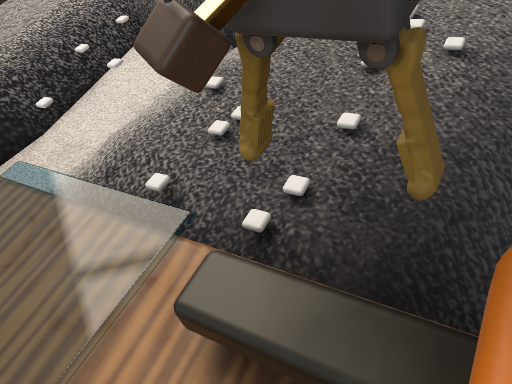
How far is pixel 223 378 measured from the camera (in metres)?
0.255

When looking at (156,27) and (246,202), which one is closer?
(156,27)

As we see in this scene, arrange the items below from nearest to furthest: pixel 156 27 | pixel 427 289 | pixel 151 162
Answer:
1. pixel 156 27
2. pixel 427 289
3. pixel 151 162

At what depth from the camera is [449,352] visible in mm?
193

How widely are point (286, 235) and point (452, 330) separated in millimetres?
189

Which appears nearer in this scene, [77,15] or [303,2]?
[303,2]

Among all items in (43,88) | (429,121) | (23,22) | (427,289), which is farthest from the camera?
(23,22)

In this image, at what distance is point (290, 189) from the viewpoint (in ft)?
1.296

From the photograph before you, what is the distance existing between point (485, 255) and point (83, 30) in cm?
84.0

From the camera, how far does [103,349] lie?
0.289 metres

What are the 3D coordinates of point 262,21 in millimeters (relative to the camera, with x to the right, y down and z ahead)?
(3, -80, 197)

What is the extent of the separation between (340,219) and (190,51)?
26.4cm

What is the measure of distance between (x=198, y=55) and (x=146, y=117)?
47.9cm

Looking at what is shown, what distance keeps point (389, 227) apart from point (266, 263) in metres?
0.114

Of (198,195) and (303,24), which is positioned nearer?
(303,24)

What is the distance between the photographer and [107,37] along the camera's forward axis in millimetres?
888

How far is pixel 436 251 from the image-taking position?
36.7 cm

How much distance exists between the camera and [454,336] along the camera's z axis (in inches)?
7.79

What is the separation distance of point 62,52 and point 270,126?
69.3 cm

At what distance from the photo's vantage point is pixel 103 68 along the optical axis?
0.850 meters

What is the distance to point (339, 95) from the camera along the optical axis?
0.505 meters

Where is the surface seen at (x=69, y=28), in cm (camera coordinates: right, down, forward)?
(-38.1, -33.4, 85.7)

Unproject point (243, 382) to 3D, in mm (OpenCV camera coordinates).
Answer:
(-7, 114, 251)
